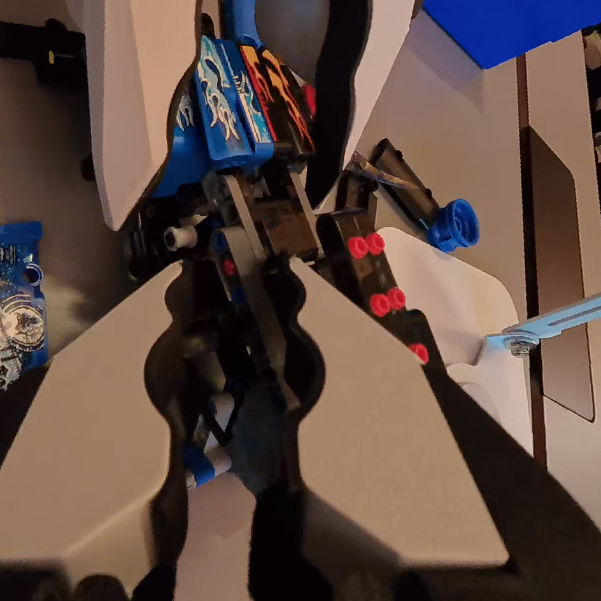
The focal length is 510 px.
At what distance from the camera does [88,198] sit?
0.577ft

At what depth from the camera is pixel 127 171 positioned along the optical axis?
127 millimetres

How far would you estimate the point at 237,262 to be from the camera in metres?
0.139

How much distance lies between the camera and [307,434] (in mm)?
80

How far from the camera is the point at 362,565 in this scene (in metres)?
0.068

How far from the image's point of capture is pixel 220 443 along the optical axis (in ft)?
0.503

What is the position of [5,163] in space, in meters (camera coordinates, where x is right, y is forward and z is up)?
(-0.098, 0.158, 0.045)

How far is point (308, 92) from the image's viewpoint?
0.617 feet

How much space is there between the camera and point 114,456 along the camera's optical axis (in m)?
0.072

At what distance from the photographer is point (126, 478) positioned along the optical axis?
0.069 metres
